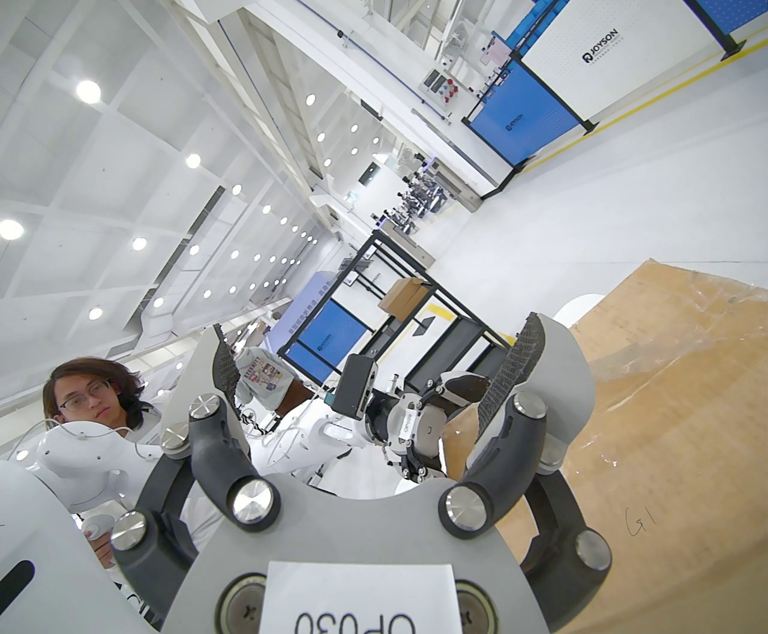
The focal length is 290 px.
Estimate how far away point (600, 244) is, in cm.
151.9
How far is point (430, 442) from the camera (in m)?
0.324
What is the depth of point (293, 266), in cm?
602.4
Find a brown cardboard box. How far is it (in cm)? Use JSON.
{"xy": [406, 291], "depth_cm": 142.5}
